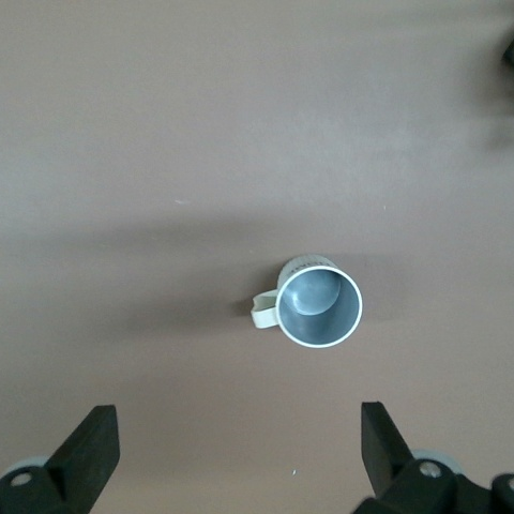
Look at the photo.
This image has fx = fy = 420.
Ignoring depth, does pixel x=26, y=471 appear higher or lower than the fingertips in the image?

Lower

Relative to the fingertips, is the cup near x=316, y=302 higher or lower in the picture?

Higher

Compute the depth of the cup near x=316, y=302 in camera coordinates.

497 millimetres

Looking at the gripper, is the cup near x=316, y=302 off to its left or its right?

Right

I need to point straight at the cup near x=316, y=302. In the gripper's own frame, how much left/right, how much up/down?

Right: 72 millimetres; down: 31 millimetres

